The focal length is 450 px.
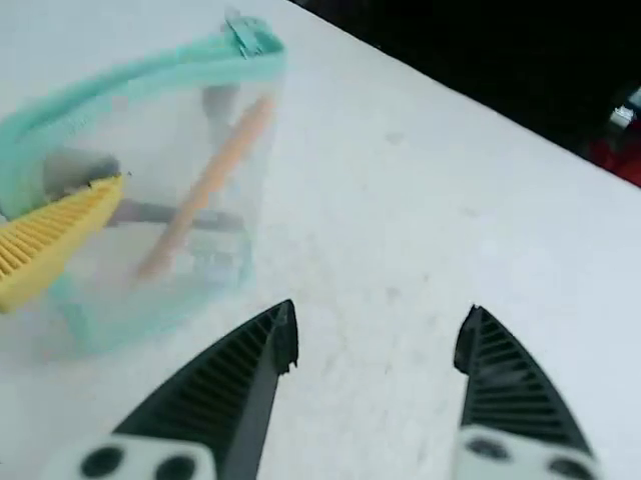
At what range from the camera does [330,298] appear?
0.376 meters

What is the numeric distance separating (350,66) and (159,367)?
0.377 m

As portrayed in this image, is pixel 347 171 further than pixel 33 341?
Yes

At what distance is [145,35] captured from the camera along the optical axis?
0.486 metres

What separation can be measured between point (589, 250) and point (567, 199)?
0.059m

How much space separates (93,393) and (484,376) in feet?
0.993

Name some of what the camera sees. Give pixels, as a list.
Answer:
- pouch [171,210]
- orange pencil [205,184]

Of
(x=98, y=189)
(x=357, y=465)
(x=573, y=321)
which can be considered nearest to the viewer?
(x=98, y=189)

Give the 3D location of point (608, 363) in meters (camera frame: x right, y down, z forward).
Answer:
(0.241, 0.107, 0.393)

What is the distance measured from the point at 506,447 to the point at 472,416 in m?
0.010

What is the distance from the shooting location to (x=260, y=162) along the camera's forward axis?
1.422 feet

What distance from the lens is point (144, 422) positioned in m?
0.083

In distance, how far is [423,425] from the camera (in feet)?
1.121

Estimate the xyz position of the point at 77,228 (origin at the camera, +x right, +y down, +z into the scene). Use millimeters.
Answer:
(-99, -5, 179)

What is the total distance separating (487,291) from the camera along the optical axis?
0.405 m

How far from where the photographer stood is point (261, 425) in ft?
0.351

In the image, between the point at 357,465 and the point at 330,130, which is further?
the point at 330,130

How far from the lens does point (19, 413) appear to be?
30.2 cm
